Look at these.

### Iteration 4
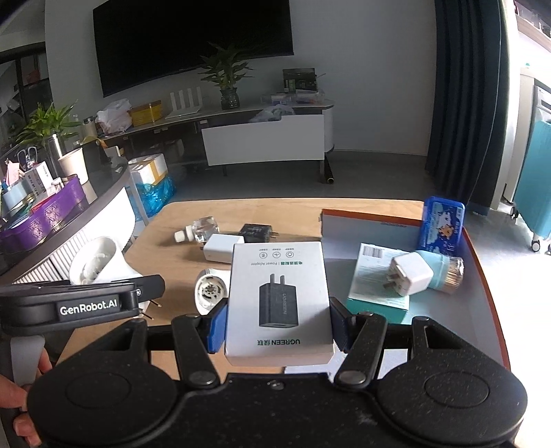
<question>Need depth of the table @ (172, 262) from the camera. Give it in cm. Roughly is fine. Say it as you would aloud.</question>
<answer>Thirty-eight centimetres</answer>
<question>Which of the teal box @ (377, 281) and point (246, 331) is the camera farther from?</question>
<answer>The teal box @ (377, 281)</answer>
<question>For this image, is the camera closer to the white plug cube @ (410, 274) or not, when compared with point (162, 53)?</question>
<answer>Yes</answer>

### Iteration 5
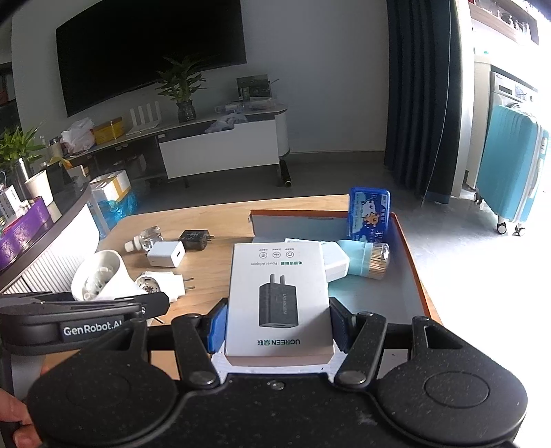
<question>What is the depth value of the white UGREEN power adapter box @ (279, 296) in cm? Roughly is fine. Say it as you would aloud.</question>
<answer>Twelve centimetres</answer>
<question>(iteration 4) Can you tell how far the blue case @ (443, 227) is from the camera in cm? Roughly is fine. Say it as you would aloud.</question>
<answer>Twenty-nine centimetres</answer>

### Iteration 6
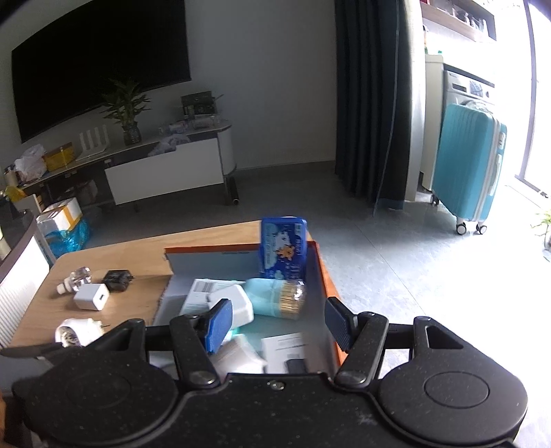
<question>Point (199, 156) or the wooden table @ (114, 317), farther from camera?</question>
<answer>Point (199, 156)</answer>
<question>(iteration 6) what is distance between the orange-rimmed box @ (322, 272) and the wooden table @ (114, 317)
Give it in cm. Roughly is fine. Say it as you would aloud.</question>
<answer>Thirty centimetres</answer>
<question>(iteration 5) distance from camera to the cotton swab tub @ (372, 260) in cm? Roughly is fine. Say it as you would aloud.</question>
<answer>Twenty-nine centimetres</answer>
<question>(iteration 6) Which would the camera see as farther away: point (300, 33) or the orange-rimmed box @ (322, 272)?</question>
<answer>Point (300, 33)</answer>
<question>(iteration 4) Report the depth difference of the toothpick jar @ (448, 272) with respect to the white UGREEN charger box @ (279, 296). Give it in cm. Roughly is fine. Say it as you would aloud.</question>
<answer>Thirteen centimetres</answer>
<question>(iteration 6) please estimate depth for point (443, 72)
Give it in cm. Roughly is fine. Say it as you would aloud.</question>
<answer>Ninety-nine centimetres</answer>
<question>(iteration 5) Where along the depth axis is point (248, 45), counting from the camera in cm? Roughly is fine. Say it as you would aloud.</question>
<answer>One hundred seventeen centimetres</answer>
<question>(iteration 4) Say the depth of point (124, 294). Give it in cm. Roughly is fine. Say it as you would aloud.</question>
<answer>Thirteen centimetres</answer>
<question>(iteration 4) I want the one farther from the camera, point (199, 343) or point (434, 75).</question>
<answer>Point (434, 75)</answer>
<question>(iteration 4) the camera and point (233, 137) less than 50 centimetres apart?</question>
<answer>No</answer>
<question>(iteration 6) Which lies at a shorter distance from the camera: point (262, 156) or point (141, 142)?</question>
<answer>Point (141, 142)</answer>
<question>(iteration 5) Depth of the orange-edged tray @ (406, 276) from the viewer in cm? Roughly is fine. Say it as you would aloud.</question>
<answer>Twenty-eight centimetres</answer>
